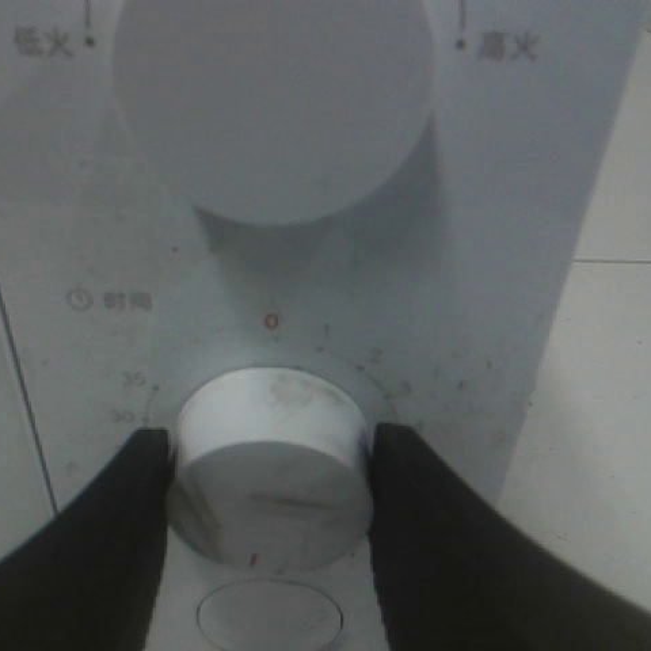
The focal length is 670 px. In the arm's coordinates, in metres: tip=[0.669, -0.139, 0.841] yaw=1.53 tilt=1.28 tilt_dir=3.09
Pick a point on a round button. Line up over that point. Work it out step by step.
Round button: at (270, 623)
Spot straight below the gripper: (267, 474)
Gap right in the picture ~ 0.003 m
Gap up in the picture ~ 0.006 m, after correcting for the viewing angle (in raw pixels, the point is below the landing spot)
Picture right, in the arm's axes = (cos(yaw), sin(yaw)) = (cos(1.53), sin(1.53)) = (0.041, 0.999)
Picture up, in the arm's axes = (-sin(yaw), cos(yaw)) = (-0.999, 0.041)
Move = gap right * picture right + gap up * picture up = 0.003 * (0.041, 0.999) + 0.006 * (-0.999, 0.041) = (-0.006, 0.003) m
New position = tip + move = (0.669, -0.139) + (-0.006, 0.003) = (0.663, -0.136) m
Length of the move = sqrt((-0.006)**2 + 0.003**2) = 0.007 m
Lined up before the move (within 0.02 m)? 0.007 < 0.02, so yes
